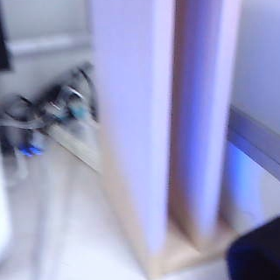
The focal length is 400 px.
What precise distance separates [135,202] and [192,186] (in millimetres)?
68

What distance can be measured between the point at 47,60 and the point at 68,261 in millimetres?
472

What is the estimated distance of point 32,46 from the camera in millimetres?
791

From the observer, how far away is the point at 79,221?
55.3 cm

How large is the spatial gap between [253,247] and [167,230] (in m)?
0.15

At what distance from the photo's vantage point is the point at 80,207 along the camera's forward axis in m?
0.58

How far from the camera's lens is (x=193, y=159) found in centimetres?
42.5

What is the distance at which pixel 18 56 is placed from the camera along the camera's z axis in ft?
2.61

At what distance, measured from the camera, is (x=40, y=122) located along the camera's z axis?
75.3 cm

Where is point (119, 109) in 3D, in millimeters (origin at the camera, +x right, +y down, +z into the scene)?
(-24, -35, 458)

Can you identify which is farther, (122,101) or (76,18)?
(76,18)

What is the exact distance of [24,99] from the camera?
32.61 inches

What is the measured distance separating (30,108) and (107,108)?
1.173 ft

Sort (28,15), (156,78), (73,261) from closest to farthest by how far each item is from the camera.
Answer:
(156,78)
(73,261)
(28,15)

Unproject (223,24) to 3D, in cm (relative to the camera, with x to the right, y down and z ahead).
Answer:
(6.7, -9.4, 33.2)

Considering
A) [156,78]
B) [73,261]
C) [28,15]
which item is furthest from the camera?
[28,15]

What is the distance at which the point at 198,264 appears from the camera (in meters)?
0.48

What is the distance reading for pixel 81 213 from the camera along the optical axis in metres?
0.57

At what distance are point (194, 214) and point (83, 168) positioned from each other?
272 millimetres

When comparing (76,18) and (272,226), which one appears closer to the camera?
(272,226)

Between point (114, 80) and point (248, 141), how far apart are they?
0.530ft

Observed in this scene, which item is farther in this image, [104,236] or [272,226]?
[104,236]

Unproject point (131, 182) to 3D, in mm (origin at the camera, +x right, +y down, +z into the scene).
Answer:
(-10, 49, 457)
